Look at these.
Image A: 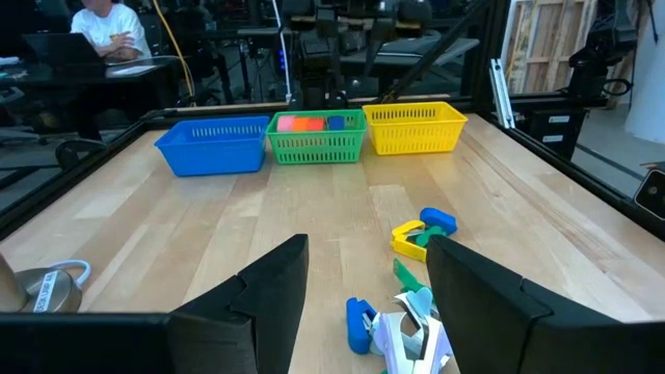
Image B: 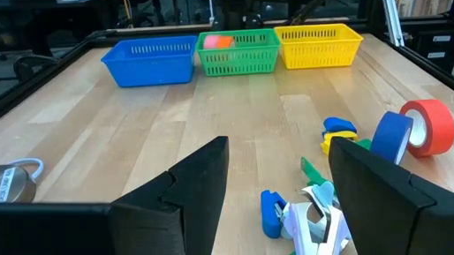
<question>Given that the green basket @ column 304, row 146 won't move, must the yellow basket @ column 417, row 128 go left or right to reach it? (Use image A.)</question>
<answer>left</answer>
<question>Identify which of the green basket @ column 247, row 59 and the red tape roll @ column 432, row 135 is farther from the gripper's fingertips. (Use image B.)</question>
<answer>green basket</answer>
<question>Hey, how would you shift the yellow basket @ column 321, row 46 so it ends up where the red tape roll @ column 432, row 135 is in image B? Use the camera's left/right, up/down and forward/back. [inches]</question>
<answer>2 to the right / 5 down / 9 back</answer>
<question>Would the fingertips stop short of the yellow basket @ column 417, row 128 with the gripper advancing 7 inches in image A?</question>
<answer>yes</answer>
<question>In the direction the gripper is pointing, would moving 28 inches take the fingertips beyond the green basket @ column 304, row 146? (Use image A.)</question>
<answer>yes</answer>
